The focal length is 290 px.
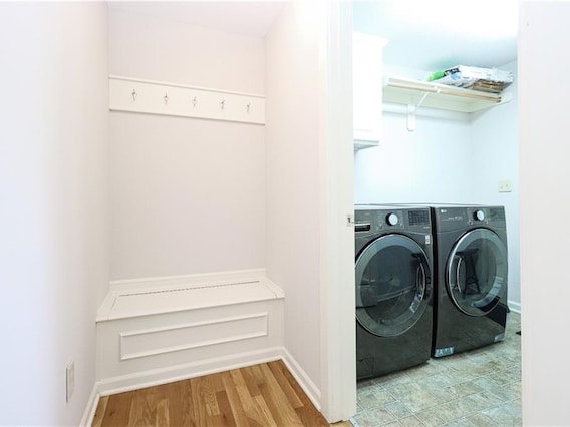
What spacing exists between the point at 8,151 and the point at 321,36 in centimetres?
124

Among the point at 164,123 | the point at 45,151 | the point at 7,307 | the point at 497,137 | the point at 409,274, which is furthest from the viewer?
the point at 497,137

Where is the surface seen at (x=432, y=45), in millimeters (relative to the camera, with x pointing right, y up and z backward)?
(1191, 1363, -2334)

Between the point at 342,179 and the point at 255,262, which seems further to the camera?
the point at 255,262

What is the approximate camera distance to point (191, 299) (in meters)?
1.78

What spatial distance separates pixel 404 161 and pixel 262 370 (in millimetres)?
2136

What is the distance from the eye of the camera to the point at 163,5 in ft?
6.06

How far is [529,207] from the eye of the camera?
536 mm

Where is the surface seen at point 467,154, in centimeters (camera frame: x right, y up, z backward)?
(187, 60, -297)

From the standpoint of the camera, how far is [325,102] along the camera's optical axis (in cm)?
129

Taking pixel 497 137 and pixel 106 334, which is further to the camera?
pixel 497 137

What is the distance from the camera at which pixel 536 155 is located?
520 millimetres

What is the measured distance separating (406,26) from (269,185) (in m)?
1.52

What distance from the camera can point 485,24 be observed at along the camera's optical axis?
207cm

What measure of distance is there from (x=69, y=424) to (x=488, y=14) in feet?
10.4

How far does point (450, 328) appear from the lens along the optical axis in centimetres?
183

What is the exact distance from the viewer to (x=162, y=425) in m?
1.28

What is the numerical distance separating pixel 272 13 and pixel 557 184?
1.98 m

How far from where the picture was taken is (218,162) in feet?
7.04

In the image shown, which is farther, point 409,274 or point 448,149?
point 448,149

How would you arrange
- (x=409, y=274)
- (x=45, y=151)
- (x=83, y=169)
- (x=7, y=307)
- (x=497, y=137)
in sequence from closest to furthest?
(x=7, y=307) < (x=45, y=151) < (x=83, y=169) < (x=409, y=274) < (x=497, y=137)

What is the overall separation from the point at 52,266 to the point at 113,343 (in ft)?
2.70

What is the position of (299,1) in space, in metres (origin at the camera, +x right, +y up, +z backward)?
(0.08, 1.16, -1.56)
